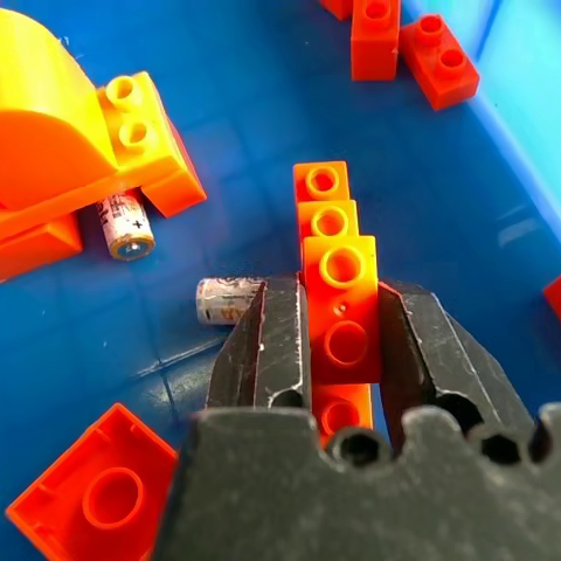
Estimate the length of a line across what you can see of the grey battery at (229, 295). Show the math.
True size ≈ 1.3 cm
Endpoints: (229, 278), (229, 325)
Size in the image = 325 − 278 = 47 px
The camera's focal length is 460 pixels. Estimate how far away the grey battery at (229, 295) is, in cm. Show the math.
Depth = focal length × true size ÷ size in the image = 460 × 1.3 ÷ 47 = 12.7 cm
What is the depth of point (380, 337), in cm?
10.1
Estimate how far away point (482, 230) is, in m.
0.136
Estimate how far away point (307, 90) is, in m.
0.164
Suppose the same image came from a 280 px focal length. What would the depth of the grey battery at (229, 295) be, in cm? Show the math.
Depth = focal length × true size ÷ size in the image = 280 × 1.3 ÷ 47 = 7.7 cm
